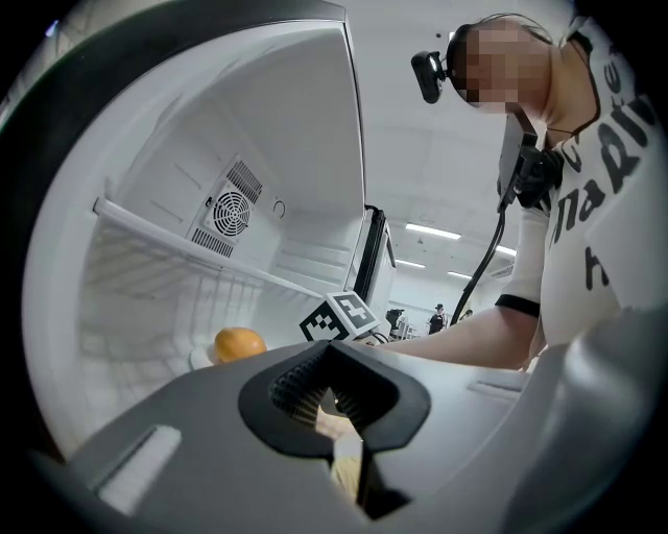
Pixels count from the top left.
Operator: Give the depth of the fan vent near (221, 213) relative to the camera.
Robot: 22.8 centimetres
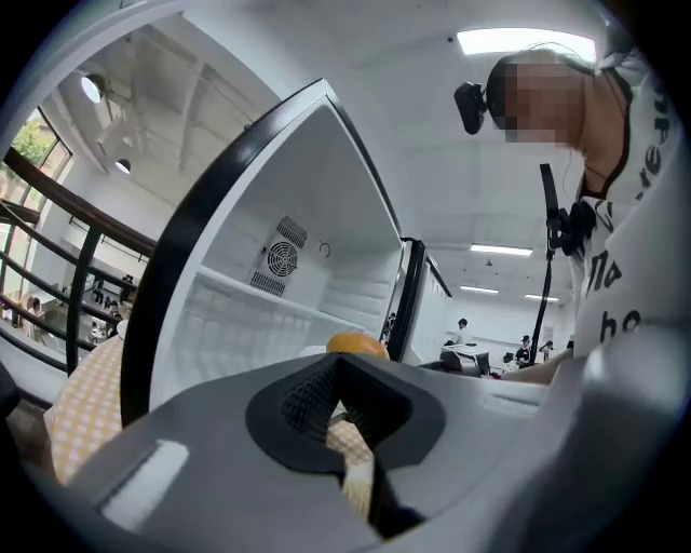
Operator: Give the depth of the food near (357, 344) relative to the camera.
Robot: 20.7 centimetres
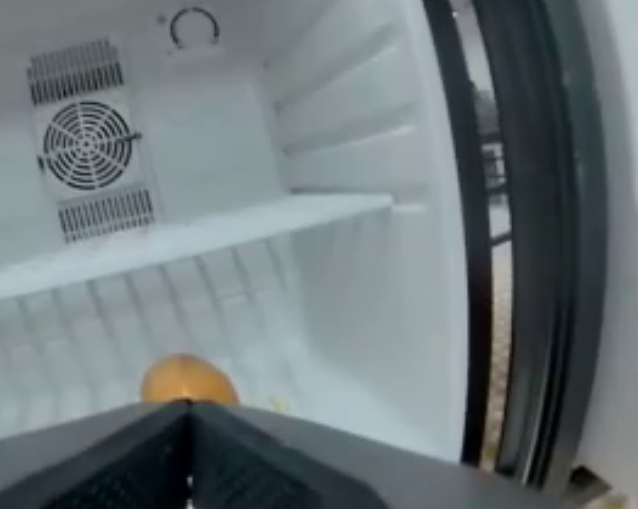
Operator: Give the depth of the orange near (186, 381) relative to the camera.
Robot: 22.7 centimetres
